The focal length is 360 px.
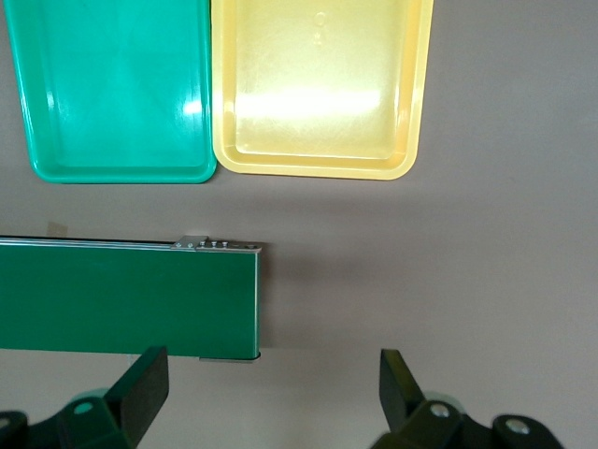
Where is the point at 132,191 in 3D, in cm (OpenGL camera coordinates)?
(-24.1, 5.0, -51.4)

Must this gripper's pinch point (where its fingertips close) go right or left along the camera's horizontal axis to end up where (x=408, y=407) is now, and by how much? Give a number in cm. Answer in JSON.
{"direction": "right", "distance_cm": 4.5}

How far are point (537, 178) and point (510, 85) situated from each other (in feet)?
0.432

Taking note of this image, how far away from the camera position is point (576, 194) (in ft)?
1.640

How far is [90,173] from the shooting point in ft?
1.612

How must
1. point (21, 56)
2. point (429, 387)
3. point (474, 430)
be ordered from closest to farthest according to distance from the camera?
point (474, 430), point (21, 56), point (429, 387)

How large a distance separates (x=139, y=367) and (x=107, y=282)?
0.391 metres

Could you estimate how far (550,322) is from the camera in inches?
21.36

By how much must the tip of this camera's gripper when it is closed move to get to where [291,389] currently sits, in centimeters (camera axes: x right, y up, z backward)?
(-0.4, -20.2, -41.4)

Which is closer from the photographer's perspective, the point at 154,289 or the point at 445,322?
the point at 154,289

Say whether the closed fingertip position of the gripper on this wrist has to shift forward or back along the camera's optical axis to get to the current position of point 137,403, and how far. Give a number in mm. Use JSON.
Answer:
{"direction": "back", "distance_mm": 42}

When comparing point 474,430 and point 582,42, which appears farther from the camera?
point 582,42

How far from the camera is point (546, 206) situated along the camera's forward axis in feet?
1.655

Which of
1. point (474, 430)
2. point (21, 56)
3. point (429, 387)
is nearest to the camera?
point (474, 430)

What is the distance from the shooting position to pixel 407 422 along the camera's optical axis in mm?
101

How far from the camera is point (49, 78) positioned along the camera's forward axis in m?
0.482

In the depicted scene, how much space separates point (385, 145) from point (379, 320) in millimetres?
259

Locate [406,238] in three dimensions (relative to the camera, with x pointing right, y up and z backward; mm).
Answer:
(151, -17, -519)

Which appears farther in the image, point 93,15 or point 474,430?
point 93,15

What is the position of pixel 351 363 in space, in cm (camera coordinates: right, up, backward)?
(7.9, -21.5, -56.5)

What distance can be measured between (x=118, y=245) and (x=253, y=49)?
1.020 feet

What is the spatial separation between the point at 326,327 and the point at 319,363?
0.062 metres

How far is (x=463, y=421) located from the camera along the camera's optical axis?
0.332 ft

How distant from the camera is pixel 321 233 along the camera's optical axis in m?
0.520

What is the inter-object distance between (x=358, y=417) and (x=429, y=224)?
33.5cm

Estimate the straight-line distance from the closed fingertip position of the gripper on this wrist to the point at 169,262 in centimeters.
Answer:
33.8

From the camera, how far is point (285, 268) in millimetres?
533
